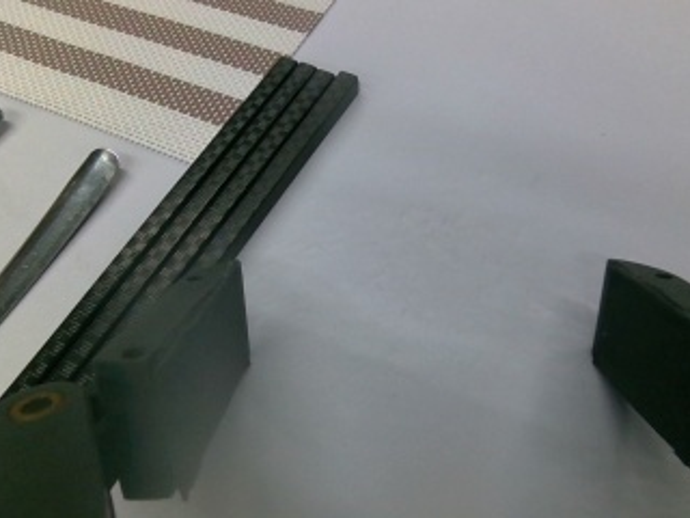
pixel (x=494, y=393) distance from viewpoint (cm) = 10
depth to the chopsticks at (x=236, y=184) (cm) = 12
dist pixel (x=307, y=162) to the chopsticks at (x=236, y=184) (cm) = 2
depth to pixel (x=333, y=329) (cm) = 11
3D dist pixel (x=494, y=393) to pixel (x=333, y=329) (cm) = 4
pixel (x=660, y=247) depth estimate (cm) = 11
